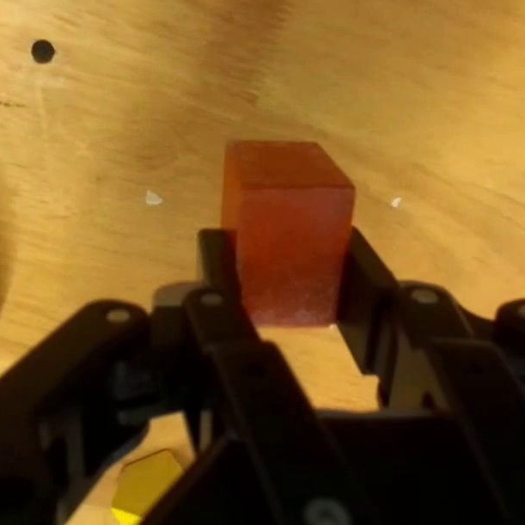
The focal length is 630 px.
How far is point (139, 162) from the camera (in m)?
0.270
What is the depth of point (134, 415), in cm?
12.0
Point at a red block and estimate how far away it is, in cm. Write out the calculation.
Position in the image: (293, 255)
Edge pixels: (234, 232), (350, 236)
Size in pixels = sqrt((350 - 234)**2 + (236 - 232)**2) = 116 px
True size ~ 2.8 cm
Distance from the camera = focal length * true size / size in pixels = 630 * 2.8 / 116 = 15.2 cm
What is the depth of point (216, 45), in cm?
25.4
